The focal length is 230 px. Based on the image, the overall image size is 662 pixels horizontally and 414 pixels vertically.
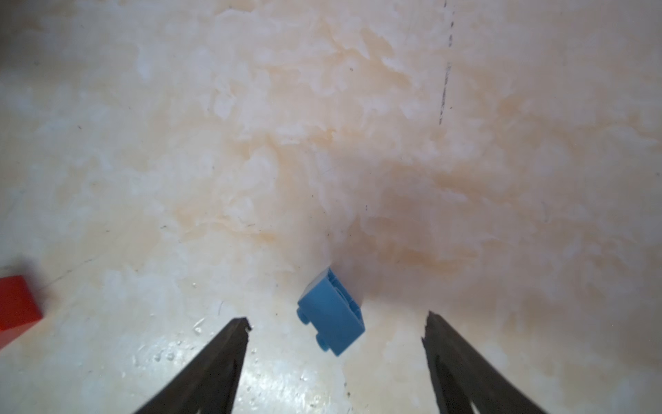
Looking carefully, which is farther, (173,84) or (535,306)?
(173,84)

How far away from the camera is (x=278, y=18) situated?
17.1 centimetres

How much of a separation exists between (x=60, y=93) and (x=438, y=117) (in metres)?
0.273

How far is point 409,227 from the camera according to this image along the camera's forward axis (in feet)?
0.501

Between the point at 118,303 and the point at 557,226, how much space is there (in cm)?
29.1

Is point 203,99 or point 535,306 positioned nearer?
point 535,306

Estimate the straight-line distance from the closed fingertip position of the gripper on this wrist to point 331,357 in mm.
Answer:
64

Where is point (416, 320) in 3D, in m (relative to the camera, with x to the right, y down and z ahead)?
(0.053, 0.069, 0.146)

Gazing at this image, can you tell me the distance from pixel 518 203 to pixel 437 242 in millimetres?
59

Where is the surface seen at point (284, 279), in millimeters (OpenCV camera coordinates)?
(-32, 46, 151)

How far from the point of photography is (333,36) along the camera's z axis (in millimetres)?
169

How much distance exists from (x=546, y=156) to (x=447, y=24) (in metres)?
0.111

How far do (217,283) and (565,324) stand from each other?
222 mm

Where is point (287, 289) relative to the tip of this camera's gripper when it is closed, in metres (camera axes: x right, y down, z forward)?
(-0.031, 0.001, 0.055)

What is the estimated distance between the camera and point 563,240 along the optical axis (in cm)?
14.9

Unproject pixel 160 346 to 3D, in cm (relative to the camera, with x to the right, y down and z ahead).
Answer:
(-11.1, 8.6, 14.8)

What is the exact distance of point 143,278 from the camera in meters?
0.153

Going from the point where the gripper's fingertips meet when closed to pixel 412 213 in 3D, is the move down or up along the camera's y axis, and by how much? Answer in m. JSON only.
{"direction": "up", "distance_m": 0.044}

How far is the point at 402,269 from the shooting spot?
0.150m

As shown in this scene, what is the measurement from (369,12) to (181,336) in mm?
246

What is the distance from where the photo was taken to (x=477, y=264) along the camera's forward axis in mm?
149

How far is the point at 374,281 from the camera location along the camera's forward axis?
0.150 metres

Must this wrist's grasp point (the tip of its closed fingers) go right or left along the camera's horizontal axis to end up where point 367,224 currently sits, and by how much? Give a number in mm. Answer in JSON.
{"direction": "right", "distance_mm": 22}

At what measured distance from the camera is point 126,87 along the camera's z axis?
0.551ft

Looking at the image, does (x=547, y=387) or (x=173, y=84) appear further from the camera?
(x=173, y=84)
